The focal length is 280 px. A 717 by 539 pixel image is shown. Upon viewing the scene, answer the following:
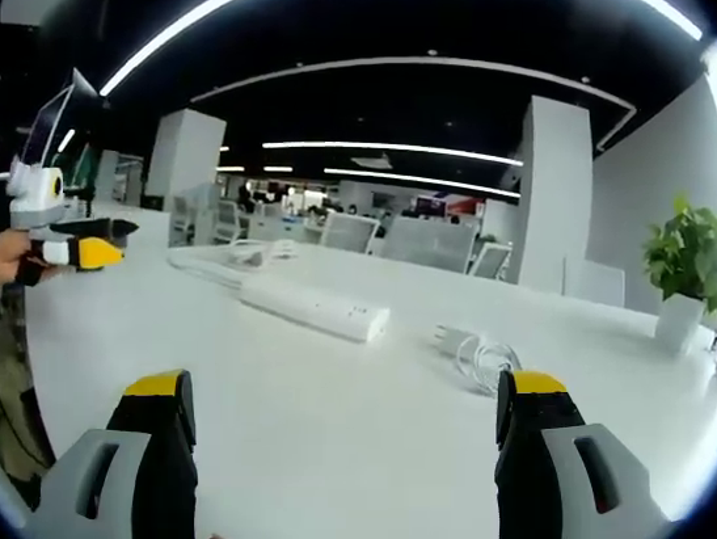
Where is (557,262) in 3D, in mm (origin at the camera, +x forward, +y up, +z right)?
(2163, 35, 1913)

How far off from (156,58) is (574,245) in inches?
210.16

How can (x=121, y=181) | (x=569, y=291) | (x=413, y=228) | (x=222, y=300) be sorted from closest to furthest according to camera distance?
(x=222, y=300)
(x=413, y=228)
(x=569, y=291)
(x=121, y=181)

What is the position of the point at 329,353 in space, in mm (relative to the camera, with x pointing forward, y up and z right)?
(278, -87, -29)

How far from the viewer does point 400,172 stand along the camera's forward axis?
457.2cm

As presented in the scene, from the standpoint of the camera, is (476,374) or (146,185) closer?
(476,374)

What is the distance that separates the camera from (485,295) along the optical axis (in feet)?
2.266

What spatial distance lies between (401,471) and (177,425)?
131 mm

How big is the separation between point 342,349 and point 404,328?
0.124 m

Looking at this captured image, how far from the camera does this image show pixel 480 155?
394.7cm

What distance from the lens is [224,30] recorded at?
1829 millimetres

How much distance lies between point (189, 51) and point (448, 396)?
393.0 cm

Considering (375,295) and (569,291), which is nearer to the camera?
(375,295)

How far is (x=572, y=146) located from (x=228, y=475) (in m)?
3.120

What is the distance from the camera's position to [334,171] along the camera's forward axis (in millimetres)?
4492

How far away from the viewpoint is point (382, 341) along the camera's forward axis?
0.328 meters

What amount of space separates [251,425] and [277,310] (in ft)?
0.680

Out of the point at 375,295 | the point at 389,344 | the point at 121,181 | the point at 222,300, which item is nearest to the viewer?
the point at 389,344

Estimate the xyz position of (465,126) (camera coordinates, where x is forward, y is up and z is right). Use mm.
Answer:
(3354, 1998, 1554)

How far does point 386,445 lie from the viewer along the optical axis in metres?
0.158

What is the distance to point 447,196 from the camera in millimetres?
4508

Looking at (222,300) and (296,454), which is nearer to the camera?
(296,454)

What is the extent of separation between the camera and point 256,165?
459.5 centimetres
